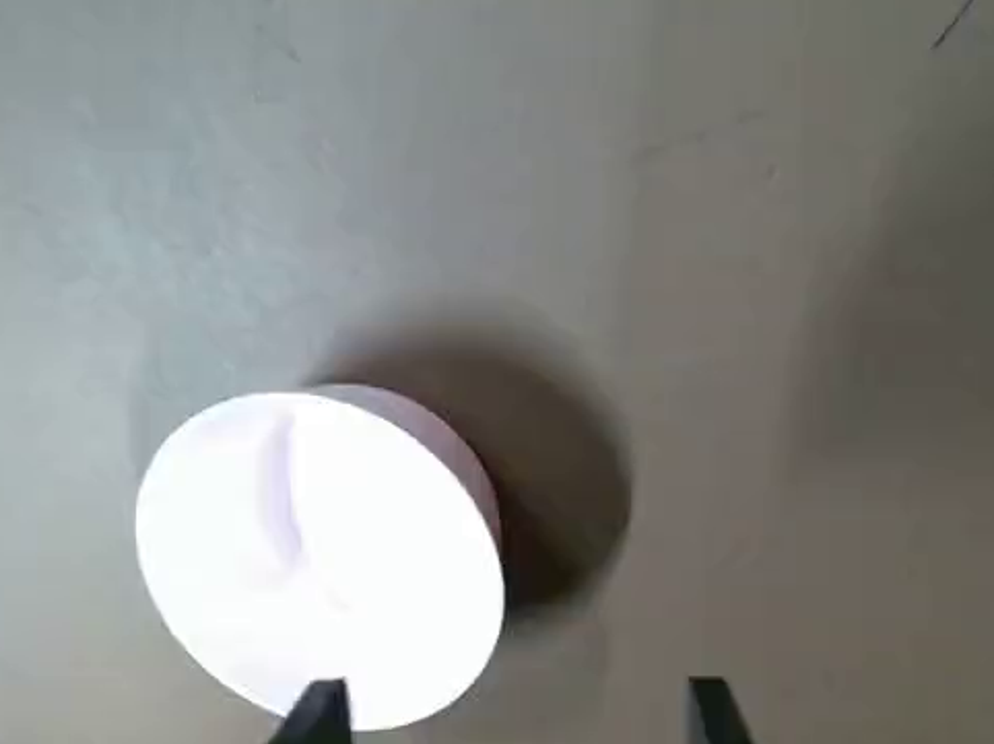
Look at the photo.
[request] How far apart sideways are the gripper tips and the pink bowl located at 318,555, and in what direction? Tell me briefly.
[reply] Just about 3.4 inches left.
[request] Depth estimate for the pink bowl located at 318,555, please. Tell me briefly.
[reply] I'd say 11.8 inches.
